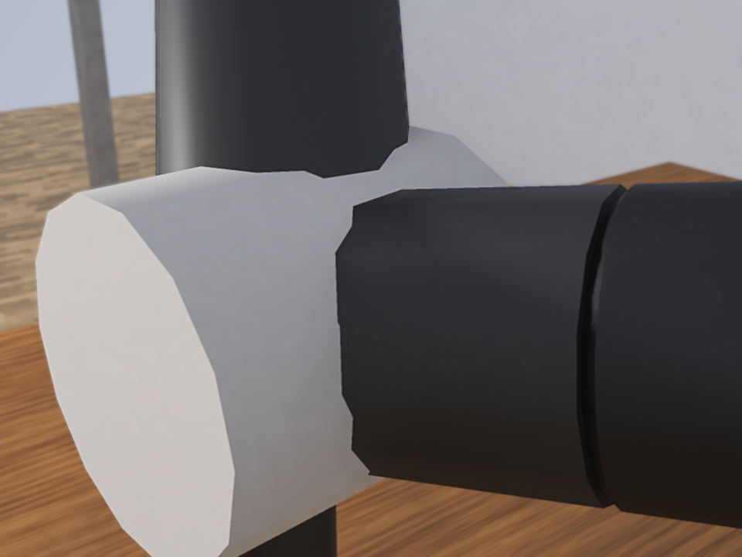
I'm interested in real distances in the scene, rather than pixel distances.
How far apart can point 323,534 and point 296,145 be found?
24.9 centimetres

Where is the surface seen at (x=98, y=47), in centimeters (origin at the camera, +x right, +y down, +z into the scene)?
(-94.3, -79.8, 318.9)

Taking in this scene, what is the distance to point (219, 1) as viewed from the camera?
18.9 cm

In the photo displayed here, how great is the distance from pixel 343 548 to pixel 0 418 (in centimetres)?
28.3

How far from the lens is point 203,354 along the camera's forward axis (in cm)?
14.5

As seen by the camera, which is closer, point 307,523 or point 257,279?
point 257,279

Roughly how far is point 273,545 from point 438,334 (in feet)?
0.821

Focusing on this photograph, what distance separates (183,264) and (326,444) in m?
0.041

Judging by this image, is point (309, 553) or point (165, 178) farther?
point (309, 553)

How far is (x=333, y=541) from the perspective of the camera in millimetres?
402

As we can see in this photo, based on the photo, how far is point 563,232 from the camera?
0.489 ft

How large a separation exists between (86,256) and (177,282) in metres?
0.032

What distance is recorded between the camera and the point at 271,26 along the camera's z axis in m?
0.185

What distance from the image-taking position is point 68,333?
0.187m

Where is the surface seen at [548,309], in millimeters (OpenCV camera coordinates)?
(28, 5, 143)

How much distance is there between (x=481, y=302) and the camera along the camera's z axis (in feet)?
0.488

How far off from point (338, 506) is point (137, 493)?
15.21 inches

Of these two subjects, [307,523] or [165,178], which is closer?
[165,178]

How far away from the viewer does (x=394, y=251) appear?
160 mm

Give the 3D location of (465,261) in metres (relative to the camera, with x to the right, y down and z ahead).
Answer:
(0.016, -0.003, 0.153)

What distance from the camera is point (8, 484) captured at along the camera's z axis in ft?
1.890
